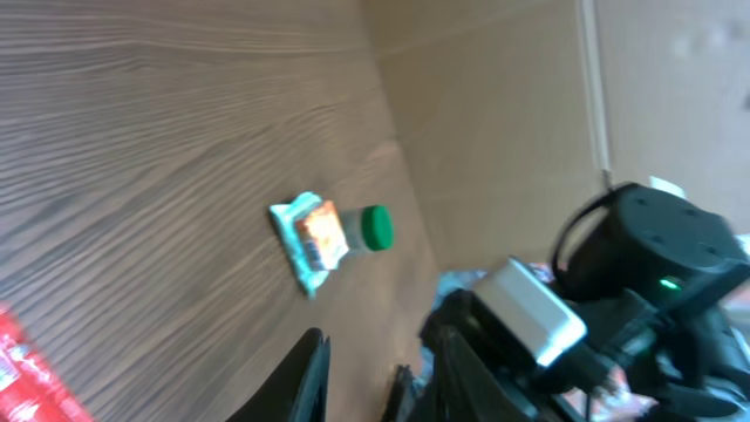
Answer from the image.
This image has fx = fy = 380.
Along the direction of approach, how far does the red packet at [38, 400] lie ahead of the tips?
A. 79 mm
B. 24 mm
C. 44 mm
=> A. 79 mm
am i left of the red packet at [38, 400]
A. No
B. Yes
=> A. No
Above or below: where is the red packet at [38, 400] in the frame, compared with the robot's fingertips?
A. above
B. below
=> B. below
